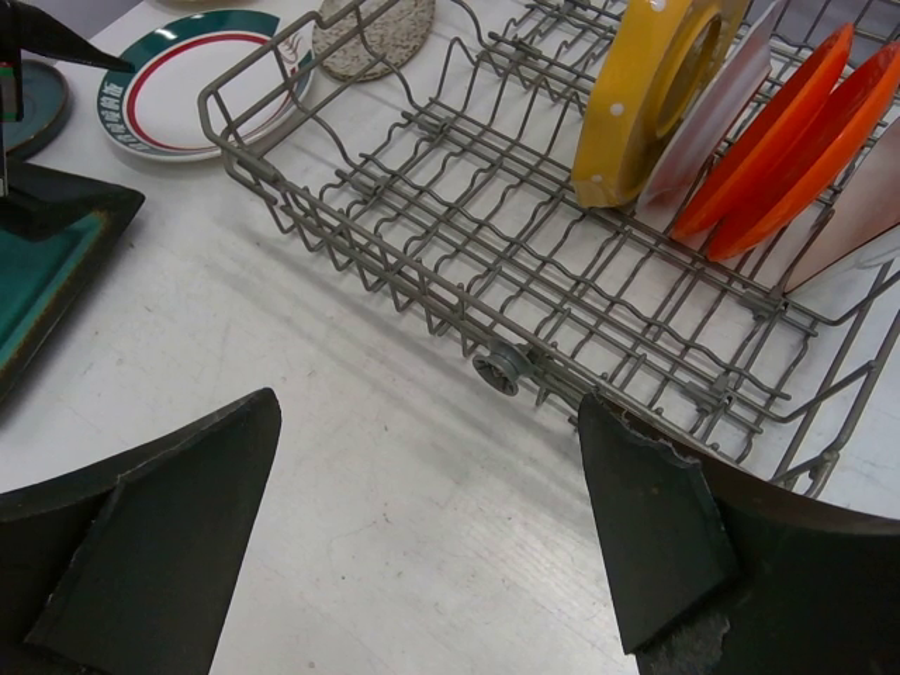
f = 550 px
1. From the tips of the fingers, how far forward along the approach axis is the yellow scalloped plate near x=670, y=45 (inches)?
8.5
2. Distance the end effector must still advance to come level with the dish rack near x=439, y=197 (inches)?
11.0
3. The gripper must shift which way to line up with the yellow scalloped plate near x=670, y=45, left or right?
right
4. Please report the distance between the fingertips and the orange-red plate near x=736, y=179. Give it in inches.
9.9
